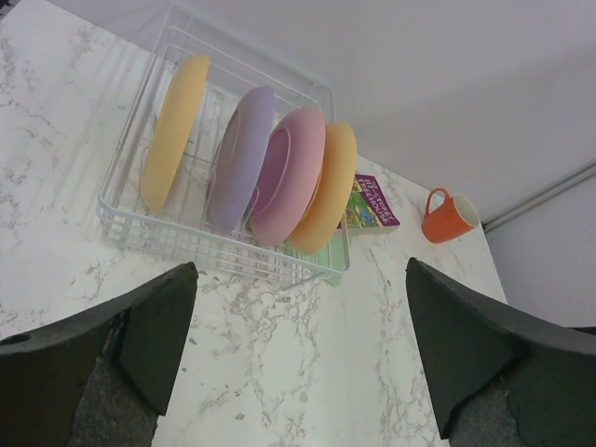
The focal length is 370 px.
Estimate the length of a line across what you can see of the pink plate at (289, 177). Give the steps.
Real span ≈ 18.0 cm
Opposite edges: (269, 244), (308, 108)
Apparent span = √((308 - 269)² + (244 - 108)²) = 141 px
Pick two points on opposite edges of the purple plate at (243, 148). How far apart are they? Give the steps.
Real span ≈ 17.2 cm
Opposite edges: (222, 228), (259, 87)
Apparent span = √((259 - 222)² + (228 - 87)²) = 146 px
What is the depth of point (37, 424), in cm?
6.4
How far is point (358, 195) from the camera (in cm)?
72.1
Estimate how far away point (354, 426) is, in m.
0.499
